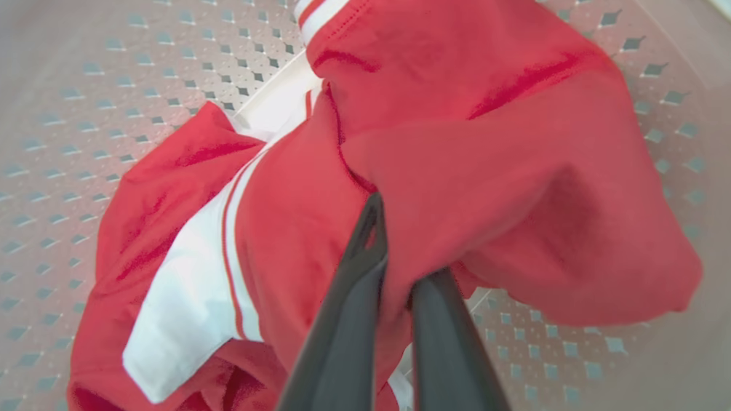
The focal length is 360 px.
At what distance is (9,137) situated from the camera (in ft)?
0.384

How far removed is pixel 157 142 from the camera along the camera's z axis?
17.5 cm

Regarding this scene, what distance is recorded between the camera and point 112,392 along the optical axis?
143 mm

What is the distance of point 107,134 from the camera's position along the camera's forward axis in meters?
0.148

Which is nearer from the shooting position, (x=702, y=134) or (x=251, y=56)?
(x=702, y=134)

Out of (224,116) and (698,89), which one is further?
(224,116)

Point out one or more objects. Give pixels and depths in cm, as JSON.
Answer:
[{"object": "basket", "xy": [50, 81], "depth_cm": 11.4}]

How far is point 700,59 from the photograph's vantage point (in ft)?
0.359

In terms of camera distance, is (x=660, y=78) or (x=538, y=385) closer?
(x=660, y=78)

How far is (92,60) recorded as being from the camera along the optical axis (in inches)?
4.71

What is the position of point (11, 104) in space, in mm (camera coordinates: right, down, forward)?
(-112, -32, 110)

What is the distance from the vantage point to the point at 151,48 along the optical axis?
132mm

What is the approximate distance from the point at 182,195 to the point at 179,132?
33 millimetres

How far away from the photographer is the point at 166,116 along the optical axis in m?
0.166

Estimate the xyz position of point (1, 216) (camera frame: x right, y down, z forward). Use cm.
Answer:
(-13.6, 0.4, 13.3)

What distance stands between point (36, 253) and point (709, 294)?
0.877ft

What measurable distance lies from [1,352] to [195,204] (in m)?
0.092

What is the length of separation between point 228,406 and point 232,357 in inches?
1.04
